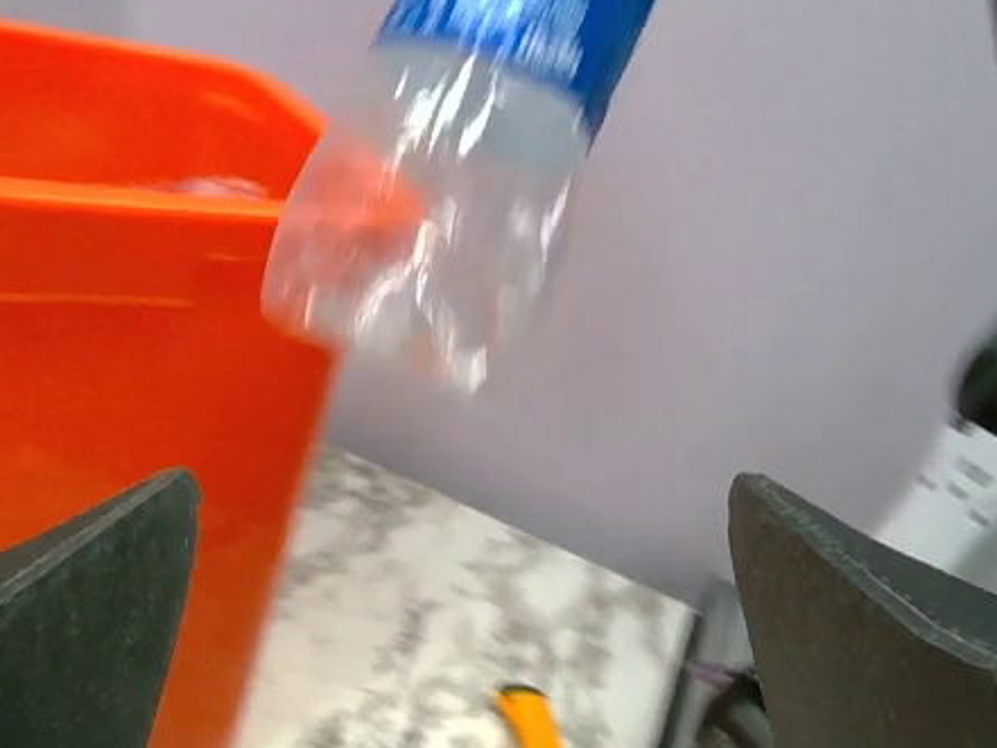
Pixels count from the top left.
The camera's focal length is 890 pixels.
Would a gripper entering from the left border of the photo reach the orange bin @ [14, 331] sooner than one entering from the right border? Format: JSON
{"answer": "yes"}
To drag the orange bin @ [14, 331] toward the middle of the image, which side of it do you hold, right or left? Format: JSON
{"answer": "right"}
